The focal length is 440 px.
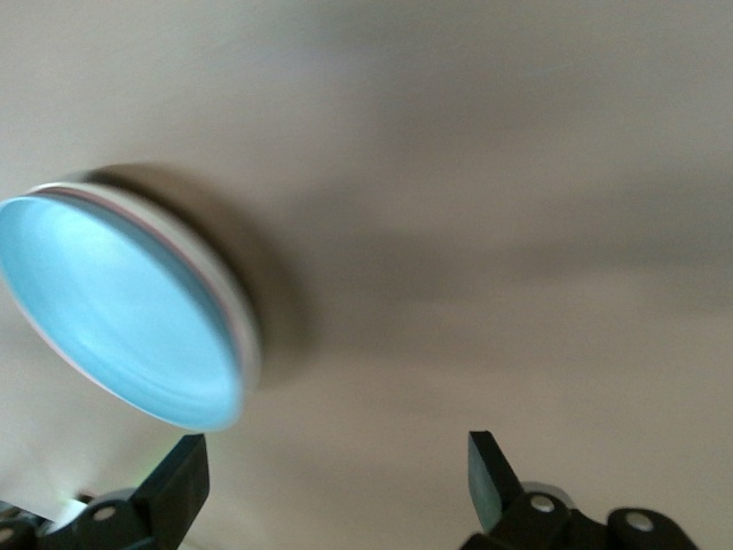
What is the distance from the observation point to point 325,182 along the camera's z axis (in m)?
0.233

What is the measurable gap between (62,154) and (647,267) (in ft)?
1.149

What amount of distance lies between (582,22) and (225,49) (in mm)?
156

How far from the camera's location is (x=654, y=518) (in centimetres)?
9.4

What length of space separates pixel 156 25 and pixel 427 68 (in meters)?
0.138

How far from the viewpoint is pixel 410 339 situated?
276 mm

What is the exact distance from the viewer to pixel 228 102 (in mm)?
226

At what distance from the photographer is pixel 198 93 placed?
0.753 feet

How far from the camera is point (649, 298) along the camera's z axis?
20.6 centimetres

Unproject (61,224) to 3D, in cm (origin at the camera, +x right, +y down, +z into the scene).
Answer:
(-20.0, -3.4, 28.5)

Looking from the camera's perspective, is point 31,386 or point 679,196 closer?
point 679,196

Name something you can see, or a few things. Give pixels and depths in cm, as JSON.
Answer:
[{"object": "blue plate", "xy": [120, 304], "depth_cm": 31.7}]

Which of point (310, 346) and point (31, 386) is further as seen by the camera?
point (31, 386)

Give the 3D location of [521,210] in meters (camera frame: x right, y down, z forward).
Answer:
(0.070, -0.031, 0.204)

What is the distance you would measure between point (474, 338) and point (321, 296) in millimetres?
98

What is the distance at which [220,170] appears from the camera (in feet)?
0.830

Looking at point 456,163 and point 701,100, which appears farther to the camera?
point 456,163

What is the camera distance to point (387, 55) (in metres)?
0.186
